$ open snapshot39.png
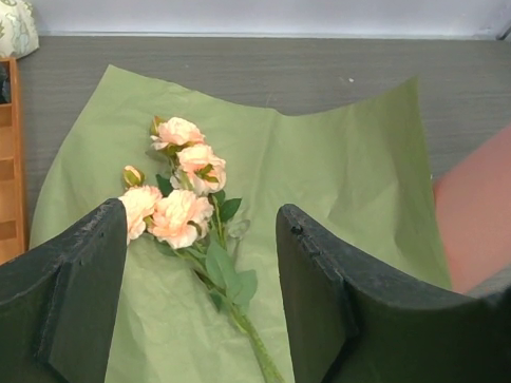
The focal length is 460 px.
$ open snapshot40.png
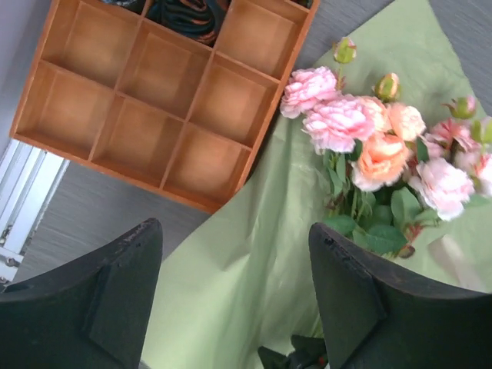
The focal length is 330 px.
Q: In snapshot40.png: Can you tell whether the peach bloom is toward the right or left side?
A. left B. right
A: B
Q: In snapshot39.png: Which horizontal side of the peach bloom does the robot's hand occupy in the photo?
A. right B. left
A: A
